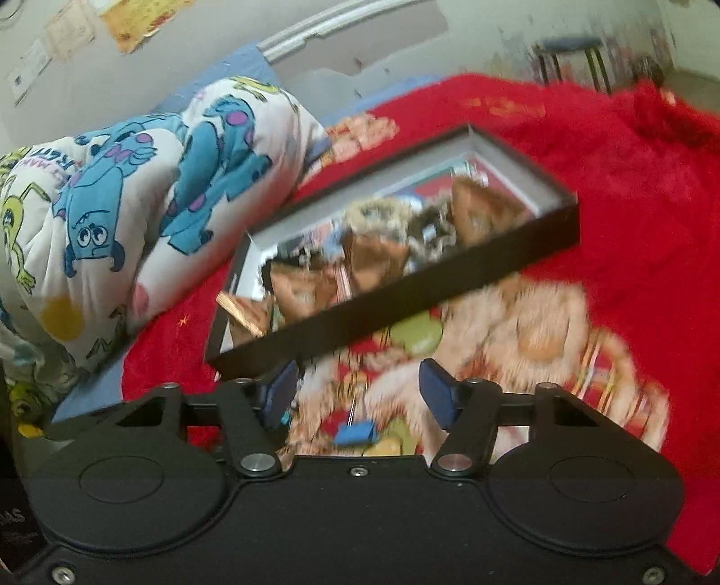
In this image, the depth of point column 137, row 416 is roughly 6.9 cm.
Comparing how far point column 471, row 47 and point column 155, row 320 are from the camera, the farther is point column 471, row 47.
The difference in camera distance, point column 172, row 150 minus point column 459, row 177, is 24.8 cm.
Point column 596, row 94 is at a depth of 38.4 cm.
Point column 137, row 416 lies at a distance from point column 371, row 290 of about 17.9 cm.
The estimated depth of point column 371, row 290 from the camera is 23.3 cm.
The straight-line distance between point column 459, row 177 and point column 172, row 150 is 50.2 cm.
